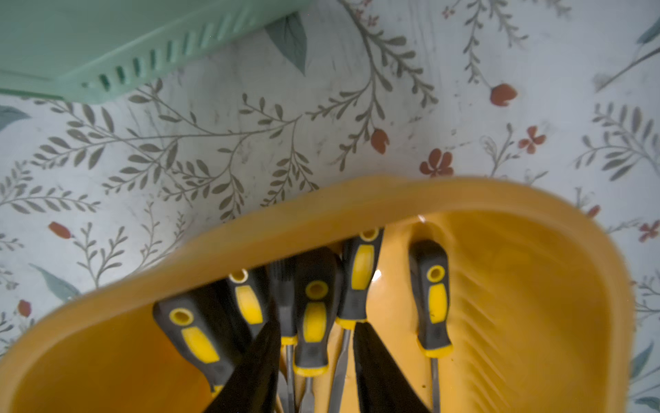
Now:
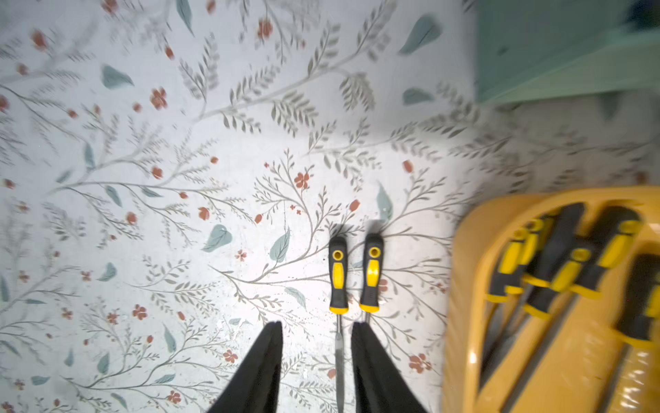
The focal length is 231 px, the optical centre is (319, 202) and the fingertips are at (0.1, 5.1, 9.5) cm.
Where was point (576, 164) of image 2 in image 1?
[288, 149]
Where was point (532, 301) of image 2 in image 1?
[299, 362]
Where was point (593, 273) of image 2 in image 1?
[350, 300]
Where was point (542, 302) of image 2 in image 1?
[309, 358]
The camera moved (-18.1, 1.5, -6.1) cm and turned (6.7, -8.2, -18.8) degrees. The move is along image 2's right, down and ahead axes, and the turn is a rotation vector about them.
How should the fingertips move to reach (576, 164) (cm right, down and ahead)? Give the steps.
Match in image 1: (288, 149)
Lens distortion: small
Without the rotation = (288, 149) rotated by (-6.7, 8.2, 18.8) degrees = (335, 175)
Shift in x = 335 − 576 = -241 px
Pixels from centre = 335 − 319 = 16 px
Depth = (focal length × move right − pixels from centre × move ahead) / shift = (231 × (-18.1) − 16 × (-6.1)) / (-241) = (-4181.1 − (-97.6)) / (-241) = -4083.5 / (-241) = 16.9 cm
Right of the camera ≈ 18.9 cm
Down from the camera ≈ -2.6 cm
Offset = (right, down, depth) − fingertips = (18.9, -2.6, 16.9) − (0.1, 5.1, 9.5) = (18.8, -7.7, 7.4) cm
Would closing now pinch that exact spot? no
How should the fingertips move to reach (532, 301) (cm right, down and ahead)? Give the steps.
Match in image 1: (299, 362)
Lens distortion: small
Without the rotation = (299, 362) rotated by (-6.7, 8.2, 18.8) degrees = (273, 390)
Shift in x = 273 − 532 = -259 px
Pixels from centre = 273 − 319 = -46 px
Depth = (focal length × move right − pixels from centre × move ahead) / shift = (231 × (-18.1) − (-46) × (-6.1)) / (-259) = (-4181.1 − 280.6) / (-259) = -4461.7 / (-259) = 17.2 cm
Right of the camera ≈ 15.9 cm
Down from the camera ≈ 6.9 cm
Offset = (right, down, depth) − fingertips = (15.9, 6.9, 17.2) − (0.1, 5.1, 9.5) = (15.8, 1.8, 7.7) cm
Would closing now pinch that exact spot? no
